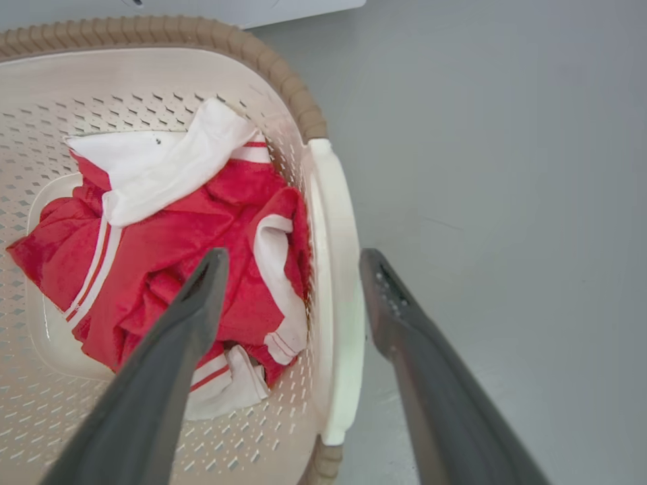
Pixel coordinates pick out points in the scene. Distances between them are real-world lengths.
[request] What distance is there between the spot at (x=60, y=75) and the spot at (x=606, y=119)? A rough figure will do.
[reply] 416 mm.
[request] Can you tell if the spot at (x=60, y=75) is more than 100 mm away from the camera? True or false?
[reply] True.
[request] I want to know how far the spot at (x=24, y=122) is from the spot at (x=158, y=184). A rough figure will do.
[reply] 98 mm.
